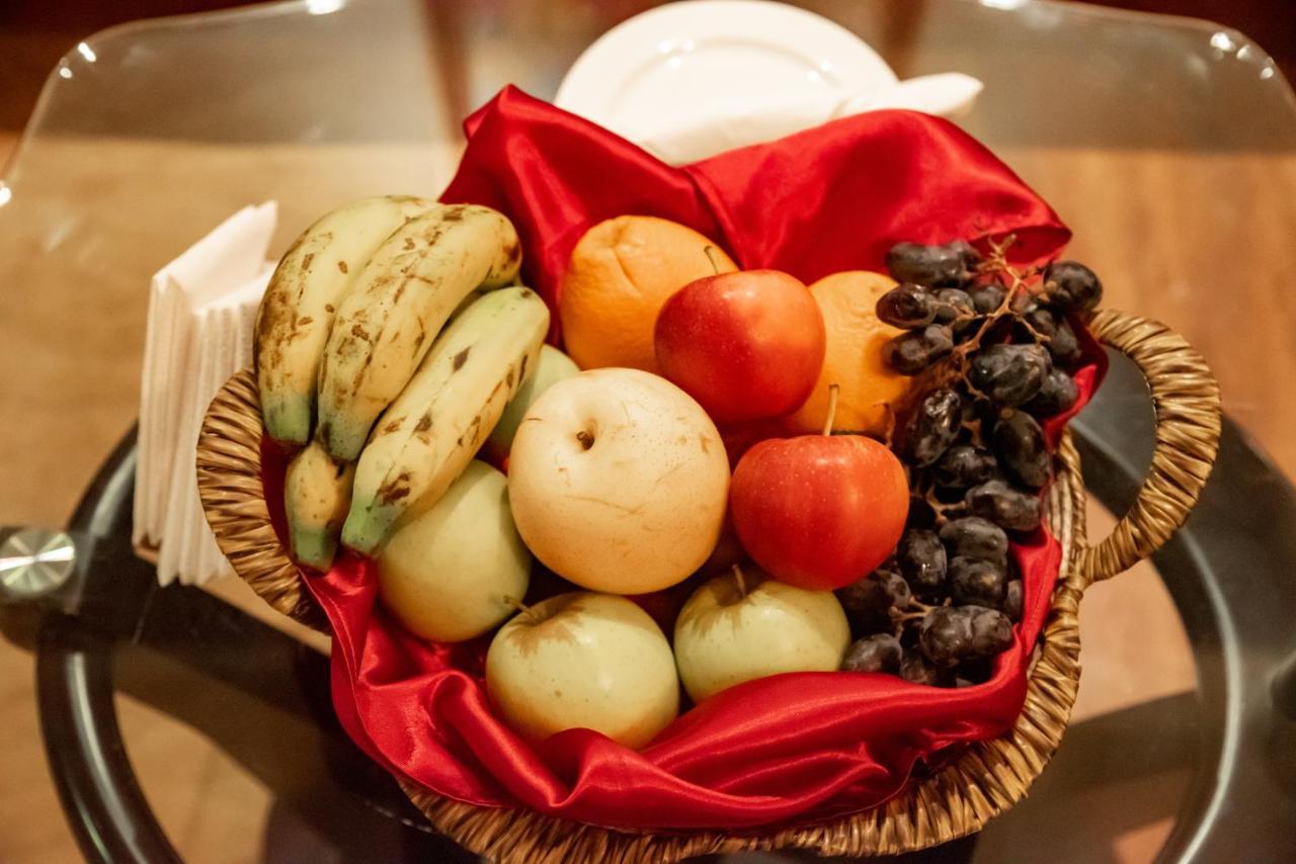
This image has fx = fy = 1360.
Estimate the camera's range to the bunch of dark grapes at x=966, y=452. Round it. around 56 cm
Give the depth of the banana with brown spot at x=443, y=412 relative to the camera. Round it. around 52 cm
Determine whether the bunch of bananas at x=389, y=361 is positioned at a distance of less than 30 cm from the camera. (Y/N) N
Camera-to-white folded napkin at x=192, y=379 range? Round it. around 63 cm
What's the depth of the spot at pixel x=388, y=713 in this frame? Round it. around 52 cm
